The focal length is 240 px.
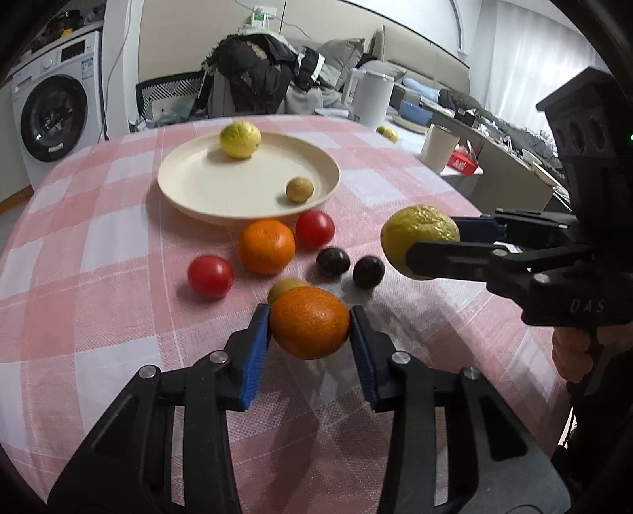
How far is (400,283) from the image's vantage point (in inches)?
7.54

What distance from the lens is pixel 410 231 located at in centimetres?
12.6

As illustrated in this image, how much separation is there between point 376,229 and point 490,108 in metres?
3.561

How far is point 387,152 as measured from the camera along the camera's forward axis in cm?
41.5

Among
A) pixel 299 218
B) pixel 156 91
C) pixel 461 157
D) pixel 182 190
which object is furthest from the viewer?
pixel 156 91

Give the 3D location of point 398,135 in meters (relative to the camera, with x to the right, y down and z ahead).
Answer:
(0.368, -0.461, 0.872)

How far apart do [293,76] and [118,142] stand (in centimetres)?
107.8

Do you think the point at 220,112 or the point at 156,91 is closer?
the point at 220,112

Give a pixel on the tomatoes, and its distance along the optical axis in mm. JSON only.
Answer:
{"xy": [210, 276], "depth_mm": 143}

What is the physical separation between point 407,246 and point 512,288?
0.063 meters

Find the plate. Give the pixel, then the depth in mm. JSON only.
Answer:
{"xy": [206, 186], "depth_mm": 239}

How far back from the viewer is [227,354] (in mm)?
78

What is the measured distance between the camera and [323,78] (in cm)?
116.2

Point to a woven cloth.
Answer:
[99,277]

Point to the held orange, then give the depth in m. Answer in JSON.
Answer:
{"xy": [311, 322], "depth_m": 0.105}

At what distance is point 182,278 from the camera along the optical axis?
16.3 cm

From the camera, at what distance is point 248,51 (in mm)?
818

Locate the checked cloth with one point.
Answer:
[99,237]

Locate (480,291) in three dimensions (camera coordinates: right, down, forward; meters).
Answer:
(0.177, 0.046, 0.201)

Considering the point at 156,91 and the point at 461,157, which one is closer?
the point at 461,157

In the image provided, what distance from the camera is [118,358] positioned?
10.8cm

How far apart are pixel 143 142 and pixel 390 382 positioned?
464 mm
